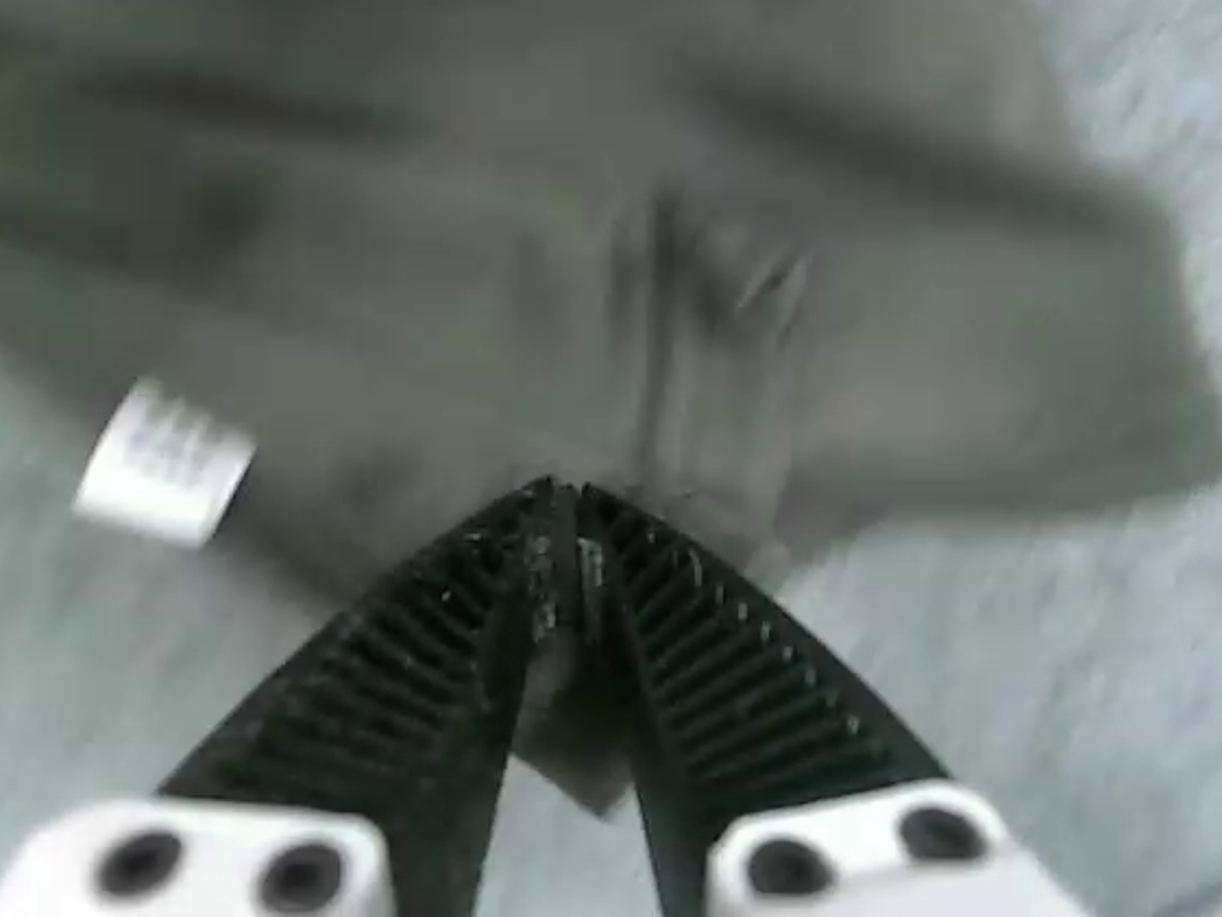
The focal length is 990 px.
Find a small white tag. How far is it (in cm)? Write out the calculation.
Location: (164, 462)
Endpoints: (98, 439), (229, 505)
Size in the image = sqrt((229 - 98)^2 + (505 - 439)^2) = 147 px
Actual size: about 2.3 cm
Depth = focal length * actual size / size in the image = 990 * 2.3 / 147 = 15.5 cm
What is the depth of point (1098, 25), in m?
0.150
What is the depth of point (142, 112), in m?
0.143
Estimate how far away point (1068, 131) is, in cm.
15.0
